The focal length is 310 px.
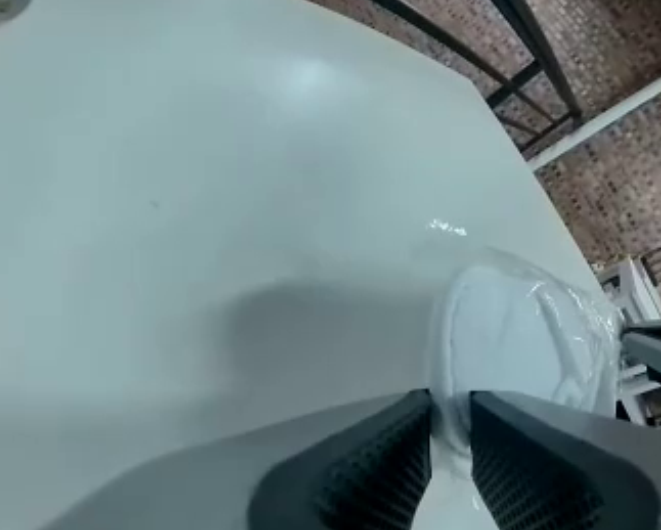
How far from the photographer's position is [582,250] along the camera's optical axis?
220.6 cm

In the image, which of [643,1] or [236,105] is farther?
[643,1]

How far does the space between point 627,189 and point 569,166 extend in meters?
0.569

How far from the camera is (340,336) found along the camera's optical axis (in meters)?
0.157

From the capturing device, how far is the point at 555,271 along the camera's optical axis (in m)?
0.357

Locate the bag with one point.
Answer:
(557, 322)

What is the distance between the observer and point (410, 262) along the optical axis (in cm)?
20.6

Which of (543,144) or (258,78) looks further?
(543,144)

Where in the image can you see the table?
(105, 199)

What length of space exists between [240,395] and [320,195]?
11.8 centimetres

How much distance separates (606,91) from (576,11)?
84.0cm

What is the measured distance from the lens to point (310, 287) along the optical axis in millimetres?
160

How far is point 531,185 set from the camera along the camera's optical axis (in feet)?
1.501

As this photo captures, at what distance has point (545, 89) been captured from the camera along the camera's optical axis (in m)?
2.086

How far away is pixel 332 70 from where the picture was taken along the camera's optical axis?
0.256m

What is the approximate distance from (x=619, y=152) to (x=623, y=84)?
0.620 metres

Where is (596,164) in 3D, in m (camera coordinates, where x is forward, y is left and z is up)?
(1.920, -2.234, 0.892)

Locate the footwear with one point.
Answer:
(502,332)

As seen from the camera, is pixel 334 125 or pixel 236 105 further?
pixel 334 125

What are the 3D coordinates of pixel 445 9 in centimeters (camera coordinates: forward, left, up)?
(256.9, -100.4, 277.2)
